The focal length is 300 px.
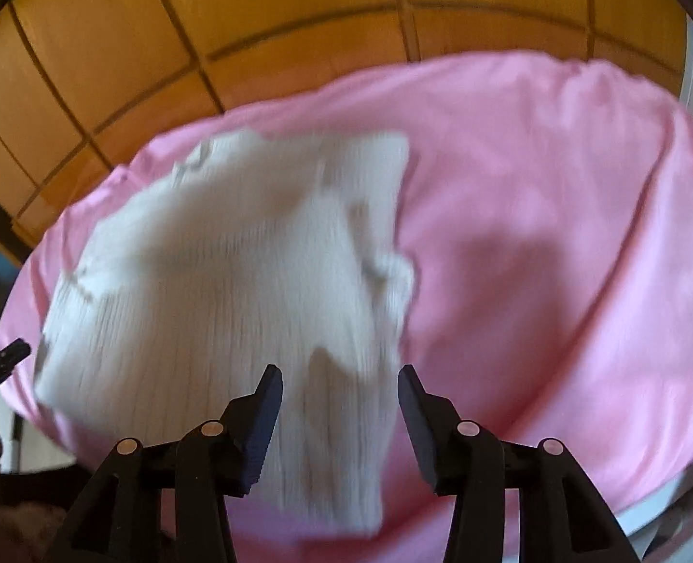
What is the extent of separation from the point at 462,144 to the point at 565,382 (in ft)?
0.814

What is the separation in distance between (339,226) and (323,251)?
0.026 meters

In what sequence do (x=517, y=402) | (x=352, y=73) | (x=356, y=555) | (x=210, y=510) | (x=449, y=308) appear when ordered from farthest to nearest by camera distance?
1. (x=352, y=73)
2. (x=449, y=308)
3. (x=517, y=402)
4. (x=356, y=555)
5. (x=210, y=510)

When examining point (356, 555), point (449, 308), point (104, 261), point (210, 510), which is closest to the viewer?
point (210, 510)

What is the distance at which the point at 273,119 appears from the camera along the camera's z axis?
38.4 centimetres

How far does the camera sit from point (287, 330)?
0.597ft

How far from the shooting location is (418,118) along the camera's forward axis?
0.315 metres

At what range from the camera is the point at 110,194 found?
43.7 centimetres

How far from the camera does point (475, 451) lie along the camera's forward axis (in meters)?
0.064

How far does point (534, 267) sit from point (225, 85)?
592 mm

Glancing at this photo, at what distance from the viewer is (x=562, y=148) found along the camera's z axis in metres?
0.240

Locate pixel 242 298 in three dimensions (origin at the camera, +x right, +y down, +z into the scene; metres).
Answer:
(-0.072, 0.011, 0.201)

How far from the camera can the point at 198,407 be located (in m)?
0.162

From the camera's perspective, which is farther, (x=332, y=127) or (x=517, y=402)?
(x=332, y=127)

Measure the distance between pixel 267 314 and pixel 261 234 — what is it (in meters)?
0.072

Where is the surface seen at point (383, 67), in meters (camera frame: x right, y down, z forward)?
(0.069, -0.389, 0.441)

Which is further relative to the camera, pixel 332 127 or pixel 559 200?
pixel 332 127

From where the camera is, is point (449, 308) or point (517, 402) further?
point (449, 308)

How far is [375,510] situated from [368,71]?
59.1 cm

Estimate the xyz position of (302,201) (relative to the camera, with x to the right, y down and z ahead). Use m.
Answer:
(-0.036, -0.066, 0.240)

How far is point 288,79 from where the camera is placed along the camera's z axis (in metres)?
0.465

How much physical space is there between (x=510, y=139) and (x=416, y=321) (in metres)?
0.244

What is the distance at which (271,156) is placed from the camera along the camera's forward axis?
29.7 cm
